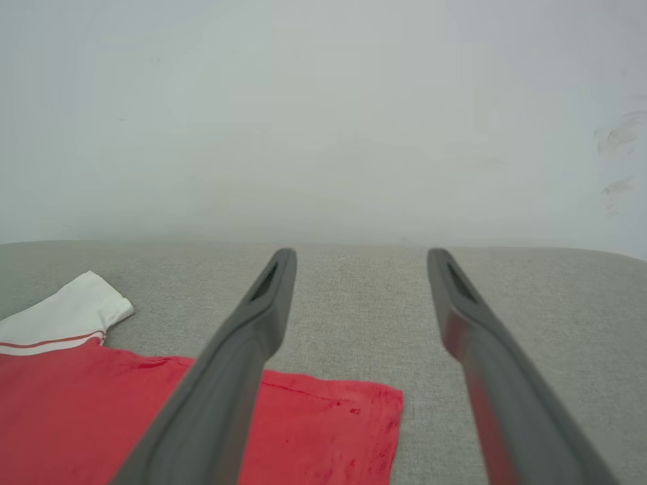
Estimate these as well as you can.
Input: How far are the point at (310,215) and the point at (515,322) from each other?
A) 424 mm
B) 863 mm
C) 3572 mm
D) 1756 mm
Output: A
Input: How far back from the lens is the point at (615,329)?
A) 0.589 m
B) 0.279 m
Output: B
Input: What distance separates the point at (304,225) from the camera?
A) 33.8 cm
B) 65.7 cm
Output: B
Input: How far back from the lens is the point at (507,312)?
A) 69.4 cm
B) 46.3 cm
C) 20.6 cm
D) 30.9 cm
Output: D
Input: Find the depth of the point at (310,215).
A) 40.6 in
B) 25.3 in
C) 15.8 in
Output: B
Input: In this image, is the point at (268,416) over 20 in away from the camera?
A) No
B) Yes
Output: A
